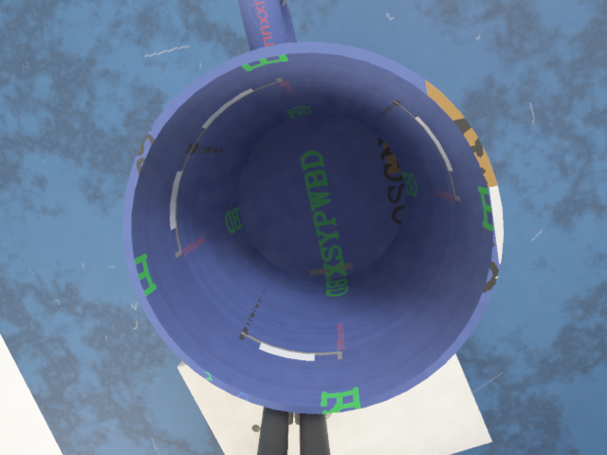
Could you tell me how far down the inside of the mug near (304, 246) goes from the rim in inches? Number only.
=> 3.4
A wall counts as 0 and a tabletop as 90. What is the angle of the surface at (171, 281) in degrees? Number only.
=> 1
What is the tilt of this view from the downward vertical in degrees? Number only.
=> 12
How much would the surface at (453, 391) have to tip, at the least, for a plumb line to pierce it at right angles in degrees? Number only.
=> 0
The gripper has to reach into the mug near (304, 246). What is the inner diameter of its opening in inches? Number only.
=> 3.3
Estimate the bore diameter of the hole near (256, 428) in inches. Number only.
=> 0.2
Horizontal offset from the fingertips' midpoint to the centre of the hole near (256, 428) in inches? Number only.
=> 2.6
